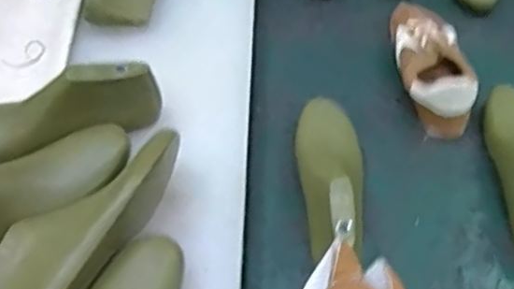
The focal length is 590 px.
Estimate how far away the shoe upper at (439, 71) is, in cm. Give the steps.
Edges: (400, 2), (463, 133)
Real span ≈ 20.9 cm
Span in the image = √((463 - 400)² + (133 - 2)²) = 145 px
Depth = focal length × real span / span in the image = 590 × 20.9 / 145 = 85.0 cm
